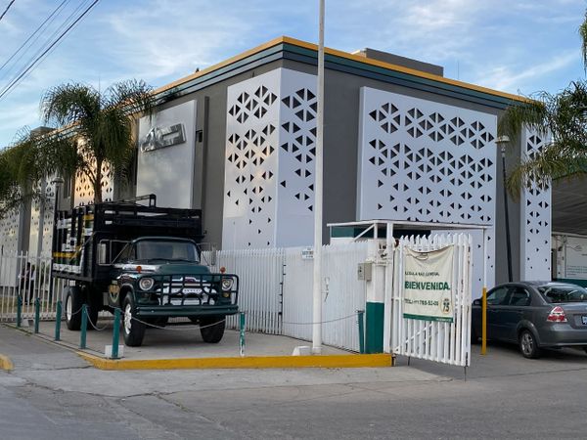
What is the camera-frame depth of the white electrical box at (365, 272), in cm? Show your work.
Edge pixels: (365, 261), (365, 281)
True size parallel to the image plane ≈ 37.3 cm
Size in pixels = 281 − 261 = 20 px
Focal length ≈ 670 px
Distance = focal length × true size / size in pixels = 670 × 37.3 / 20 = 1249.5 cm
